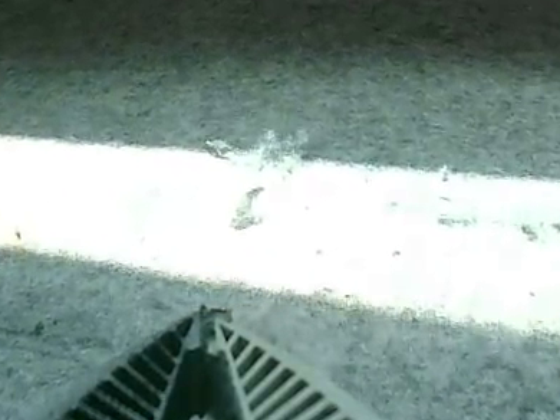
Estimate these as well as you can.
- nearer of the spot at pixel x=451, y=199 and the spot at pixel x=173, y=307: the spot at pixel x=173, y=307
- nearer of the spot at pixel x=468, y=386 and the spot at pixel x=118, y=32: the spot at pixel x=468, y=386
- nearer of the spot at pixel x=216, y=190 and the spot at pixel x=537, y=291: the spot at pixel x=537, y=291
